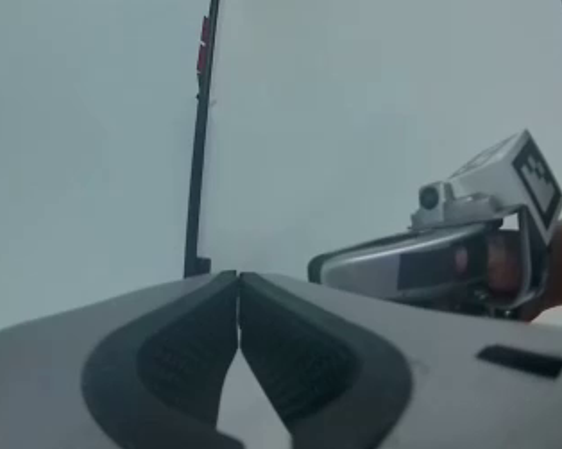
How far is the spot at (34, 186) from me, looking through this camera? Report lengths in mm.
202 mm
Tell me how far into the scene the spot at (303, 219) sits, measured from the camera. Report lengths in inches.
36.3 in
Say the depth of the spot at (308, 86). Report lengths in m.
0.914 m
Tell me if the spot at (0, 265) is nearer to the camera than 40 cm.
yes
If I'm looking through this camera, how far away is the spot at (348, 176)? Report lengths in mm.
860 mm
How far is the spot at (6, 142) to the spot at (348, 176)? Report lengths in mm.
842 mm
